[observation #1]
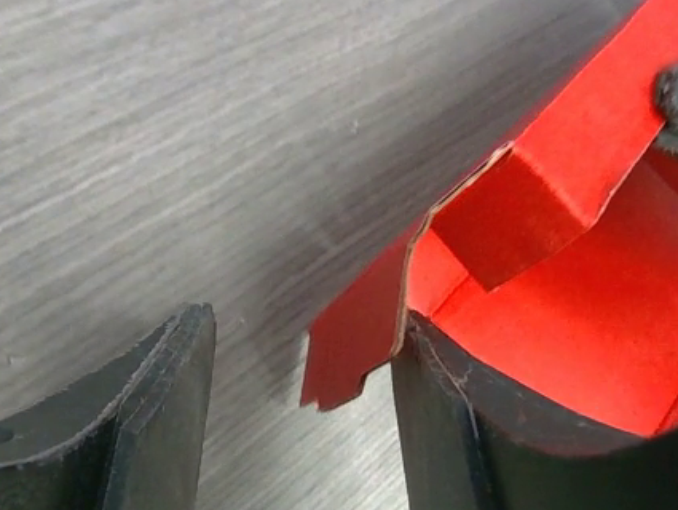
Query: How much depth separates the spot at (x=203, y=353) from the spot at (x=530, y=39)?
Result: 10.4 cm
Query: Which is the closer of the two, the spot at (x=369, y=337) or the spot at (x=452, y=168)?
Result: the spot at (x=369, y=337)
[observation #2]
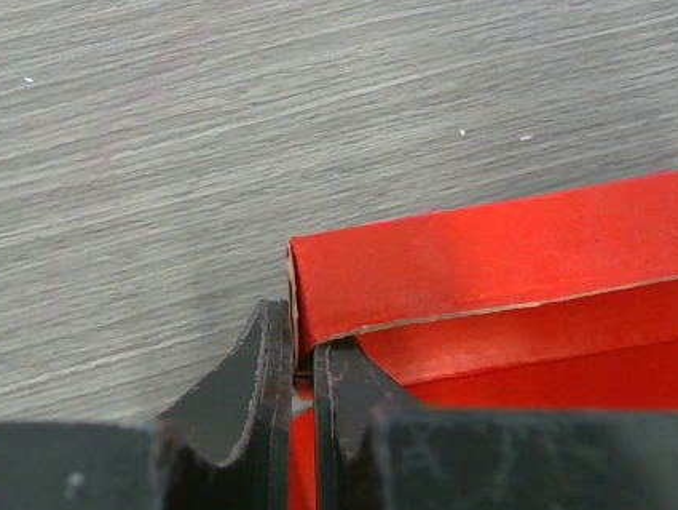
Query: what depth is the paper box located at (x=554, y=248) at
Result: 11.9 cm
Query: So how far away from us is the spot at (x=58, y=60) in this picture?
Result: 21.7 cm
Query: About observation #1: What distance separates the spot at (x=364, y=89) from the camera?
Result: 20.4 cm
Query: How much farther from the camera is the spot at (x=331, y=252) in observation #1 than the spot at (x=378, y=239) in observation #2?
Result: 6.8 cm
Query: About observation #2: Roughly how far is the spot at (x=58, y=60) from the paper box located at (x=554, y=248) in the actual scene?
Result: 18.5 cm
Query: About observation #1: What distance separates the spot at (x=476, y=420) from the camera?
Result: 8.0 cm
